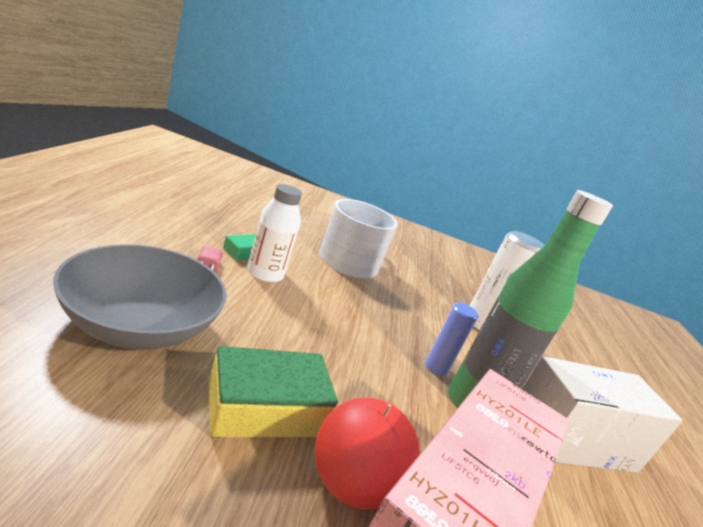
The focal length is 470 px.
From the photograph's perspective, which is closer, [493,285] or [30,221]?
[30,221]

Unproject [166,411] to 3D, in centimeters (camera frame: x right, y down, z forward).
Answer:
(-13.7, 11.0, 35.0)

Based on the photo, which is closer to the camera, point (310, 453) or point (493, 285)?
point (310, 453)

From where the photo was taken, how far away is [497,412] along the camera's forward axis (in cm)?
31.8

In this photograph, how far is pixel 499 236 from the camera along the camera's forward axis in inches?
110.32

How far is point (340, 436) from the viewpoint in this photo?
30.9 centimetres

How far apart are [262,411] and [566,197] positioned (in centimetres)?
261.1

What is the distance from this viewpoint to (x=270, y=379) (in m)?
0.357

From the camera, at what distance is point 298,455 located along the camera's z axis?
354mm

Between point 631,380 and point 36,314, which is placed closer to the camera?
point 36,314

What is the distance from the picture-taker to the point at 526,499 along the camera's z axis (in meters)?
0.257

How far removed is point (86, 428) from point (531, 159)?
2675 millimetres

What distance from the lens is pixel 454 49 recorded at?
2650 millimetres

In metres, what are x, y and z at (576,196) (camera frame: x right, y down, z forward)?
(0.186, -0.056, 0.391)

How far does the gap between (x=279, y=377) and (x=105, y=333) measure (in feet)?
0.436

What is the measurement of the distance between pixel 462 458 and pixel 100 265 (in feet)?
1.158

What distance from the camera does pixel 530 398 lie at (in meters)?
0.346
